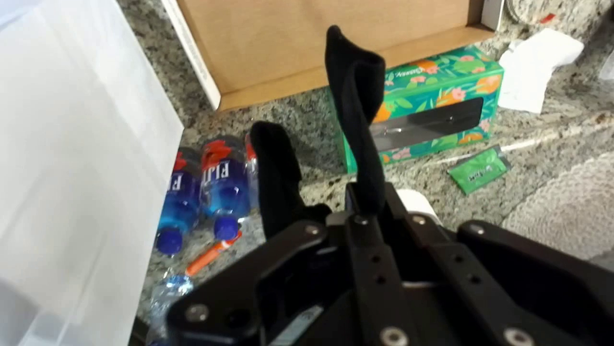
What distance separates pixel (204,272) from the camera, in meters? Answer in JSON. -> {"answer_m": 0.603}
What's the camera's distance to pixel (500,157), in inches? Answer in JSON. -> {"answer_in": 20.8}
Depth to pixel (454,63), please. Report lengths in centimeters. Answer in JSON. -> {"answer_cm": 47.9}
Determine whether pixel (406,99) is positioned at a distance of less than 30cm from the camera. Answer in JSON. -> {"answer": false}
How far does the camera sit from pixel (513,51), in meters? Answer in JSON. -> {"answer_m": 0.527}
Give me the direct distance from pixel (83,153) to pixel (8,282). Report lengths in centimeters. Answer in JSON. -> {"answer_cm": 12.4}
